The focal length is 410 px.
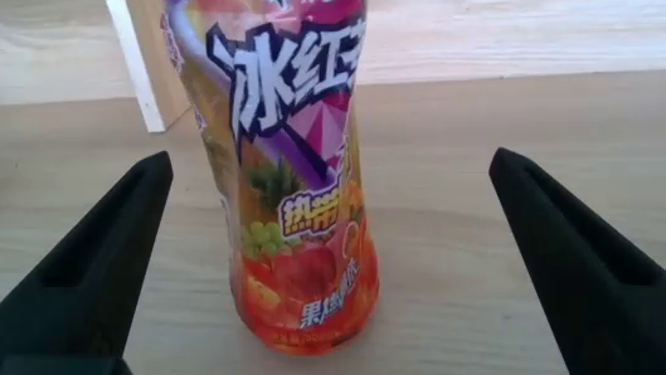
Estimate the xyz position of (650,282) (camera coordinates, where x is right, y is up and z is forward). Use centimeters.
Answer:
(5.7, -1.7, 7.9)

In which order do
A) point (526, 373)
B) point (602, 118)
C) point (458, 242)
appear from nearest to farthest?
1. point (526, 373)
2. point (458, 242)
3. point (602, 118)

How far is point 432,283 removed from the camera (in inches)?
7.50

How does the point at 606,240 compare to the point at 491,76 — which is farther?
the point at 491,76

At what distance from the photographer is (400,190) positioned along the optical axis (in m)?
0.251

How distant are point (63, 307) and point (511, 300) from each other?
169 millimetres

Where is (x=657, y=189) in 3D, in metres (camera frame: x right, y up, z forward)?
(0.176, -0.001, 0.235)

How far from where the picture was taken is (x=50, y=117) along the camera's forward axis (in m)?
0.417

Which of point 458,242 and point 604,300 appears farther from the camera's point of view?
point 458,242

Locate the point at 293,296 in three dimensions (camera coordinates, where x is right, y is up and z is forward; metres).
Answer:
(-0.014, -0.038, 0.142)

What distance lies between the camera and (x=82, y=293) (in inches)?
2.73

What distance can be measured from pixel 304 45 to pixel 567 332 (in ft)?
0.280

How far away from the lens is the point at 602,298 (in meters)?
0.078

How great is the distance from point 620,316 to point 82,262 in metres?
0.099

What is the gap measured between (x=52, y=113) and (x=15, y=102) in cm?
11.9

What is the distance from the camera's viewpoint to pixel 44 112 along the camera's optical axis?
0.435 meters

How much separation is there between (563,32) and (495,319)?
0.281 metres

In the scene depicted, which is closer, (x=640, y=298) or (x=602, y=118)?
(x=640, y=298)

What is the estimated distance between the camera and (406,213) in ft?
0.765

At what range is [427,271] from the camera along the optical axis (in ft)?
0.647

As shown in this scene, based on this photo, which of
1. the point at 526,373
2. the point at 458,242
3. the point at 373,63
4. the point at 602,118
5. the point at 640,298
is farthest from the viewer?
the point at 373,63

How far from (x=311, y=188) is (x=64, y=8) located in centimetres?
43.1

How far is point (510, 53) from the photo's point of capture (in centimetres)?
36.4
